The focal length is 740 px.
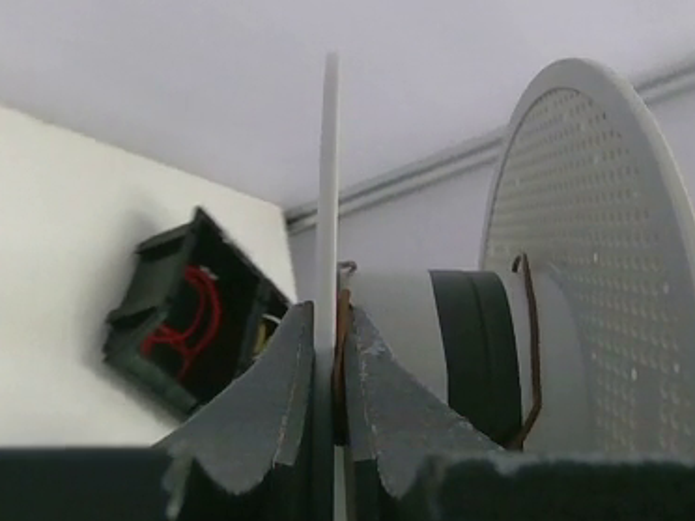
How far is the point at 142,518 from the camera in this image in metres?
0.03

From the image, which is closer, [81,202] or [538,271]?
[538,271]

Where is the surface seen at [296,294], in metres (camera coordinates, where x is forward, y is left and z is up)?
(1.037, 0.073, -0.047)

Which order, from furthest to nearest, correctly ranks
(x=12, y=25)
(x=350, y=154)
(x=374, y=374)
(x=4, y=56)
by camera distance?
1. (x=350, y=154)
2. (x=4, y=56)
3. (x=12, y=25)
4. (x=374, y=374)

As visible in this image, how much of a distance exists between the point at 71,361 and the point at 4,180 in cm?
16.9

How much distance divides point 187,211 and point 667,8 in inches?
21.80

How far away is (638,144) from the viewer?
0.16 m

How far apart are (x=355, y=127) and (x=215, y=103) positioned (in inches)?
7.16

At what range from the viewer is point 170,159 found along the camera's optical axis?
0.82 m

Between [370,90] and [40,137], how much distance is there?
33.2cm

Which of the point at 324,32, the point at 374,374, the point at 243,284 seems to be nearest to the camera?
the point at 374,374

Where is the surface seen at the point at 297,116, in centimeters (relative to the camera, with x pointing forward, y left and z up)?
(78.9, 5.4, 15.6)

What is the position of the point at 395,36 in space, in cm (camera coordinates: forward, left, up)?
(67.9, -4.4, 21.0)

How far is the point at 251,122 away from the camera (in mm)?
782

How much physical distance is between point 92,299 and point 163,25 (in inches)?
10.26

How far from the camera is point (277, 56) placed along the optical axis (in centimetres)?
67.0

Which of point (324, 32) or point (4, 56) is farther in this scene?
point (324, 32)

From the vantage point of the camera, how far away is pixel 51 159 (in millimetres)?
685

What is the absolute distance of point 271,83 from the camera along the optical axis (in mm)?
712

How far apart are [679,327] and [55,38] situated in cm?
56.4

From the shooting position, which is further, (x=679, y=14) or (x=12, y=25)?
(x=679, y=14)

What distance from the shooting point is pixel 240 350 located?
2.405ft

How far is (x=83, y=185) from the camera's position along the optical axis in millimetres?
711
